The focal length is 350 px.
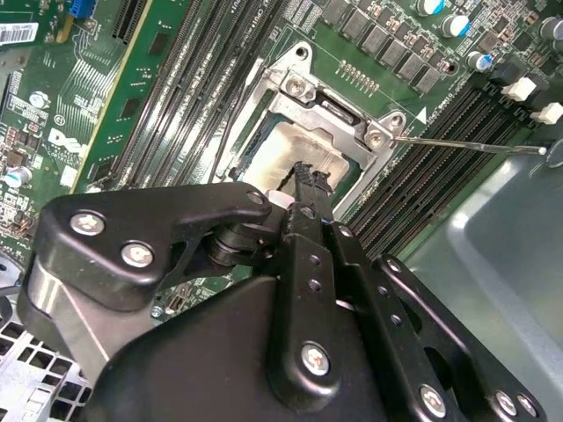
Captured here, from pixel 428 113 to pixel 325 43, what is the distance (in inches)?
2.37

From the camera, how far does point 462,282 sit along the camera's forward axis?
0.171 meters

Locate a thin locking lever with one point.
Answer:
[466, 145]

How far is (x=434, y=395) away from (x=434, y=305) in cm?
4.4

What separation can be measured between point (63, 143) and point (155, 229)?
0.429ft

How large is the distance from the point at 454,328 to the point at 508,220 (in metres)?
0.097

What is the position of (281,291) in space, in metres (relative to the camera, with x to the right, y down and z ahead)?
(0.000, 0.019, 0.079)

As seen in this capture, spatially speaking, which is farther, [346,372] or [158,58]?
[158,58]

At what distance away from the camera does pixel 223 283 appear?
8.68 inches

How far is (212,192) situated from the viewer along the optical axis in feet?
0.340

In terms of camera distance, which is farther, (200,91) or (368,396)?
(200,91)

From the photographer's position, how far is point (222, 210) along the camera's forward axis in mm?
99

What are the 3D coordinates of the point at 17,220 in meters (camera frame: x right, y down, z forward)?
(-0.147, 0.006, 0.193)

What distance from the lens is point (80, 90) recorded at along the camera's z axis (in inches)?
6.32

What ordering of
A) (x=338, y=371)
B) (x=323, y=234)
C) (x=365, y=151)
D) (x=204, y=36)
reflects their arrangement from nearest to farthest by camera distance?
(x=338, y=371)
(x=323, y=234)
(x=204, y=36)
(x=365, y=151)

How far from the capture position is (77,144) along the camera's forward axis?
0.174 m

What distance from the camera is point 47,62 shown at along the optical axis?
0.154 m

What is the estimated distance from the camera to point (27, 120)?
16.7 centimetres
